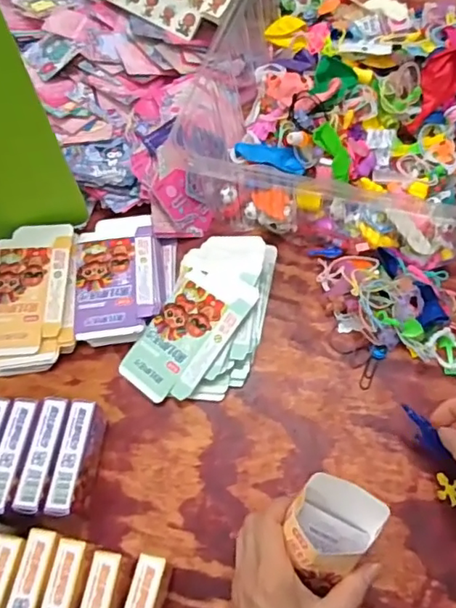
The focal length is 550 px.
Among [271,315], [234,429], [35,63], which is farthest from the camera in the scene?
[35,63]

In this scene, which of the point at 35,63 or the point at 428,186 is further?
the point at 35,63

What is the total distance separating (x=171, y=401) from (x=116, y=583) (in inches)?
6.61

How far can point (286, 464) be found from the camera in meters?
0.546

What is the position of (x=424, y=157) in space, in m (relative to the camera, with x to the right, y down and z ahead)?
(0.245, -0.183, 0.663)

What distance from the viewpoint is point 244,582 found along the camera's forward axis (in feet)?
1.441

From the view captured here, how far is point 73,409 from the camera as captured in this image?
0.512m

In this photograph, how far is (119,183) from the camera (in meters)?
0.662

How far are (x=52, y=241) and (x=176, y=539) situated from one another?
33.7 cm

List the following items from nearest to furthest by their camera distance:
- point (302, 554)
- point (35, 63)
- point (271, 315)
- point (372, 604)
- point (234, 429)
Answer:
point (302, 554) → point (372, 604) → point (234, 429) → point (271, 315) → point (35, 63)

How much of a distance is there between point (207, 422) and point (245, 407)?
4.0cm

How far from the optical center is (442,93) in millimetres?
673

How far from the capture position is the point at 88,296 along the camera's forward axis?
0.606 meters

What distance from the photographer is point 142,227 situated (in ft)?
2.117

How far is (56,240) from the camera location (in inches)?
24.93

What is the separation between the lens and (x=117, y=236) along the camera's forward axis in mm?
638

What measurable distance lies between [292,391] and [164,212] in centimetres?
24.8

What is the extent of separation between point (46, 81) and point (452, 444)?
64.3cm

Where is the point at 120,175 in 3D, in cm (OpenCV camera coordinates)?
(-13.0, -15.6, 66.4)

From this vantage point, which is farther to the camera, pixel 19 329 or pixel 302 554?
pixel 19 329

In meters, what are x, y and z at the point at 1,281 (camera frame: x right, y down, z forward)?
(-0.243, -0.026, 0.612)

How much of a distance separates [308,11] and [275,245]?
36.5cm

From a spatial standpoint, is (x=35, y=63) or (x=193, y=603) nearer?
(x=193, y=603)
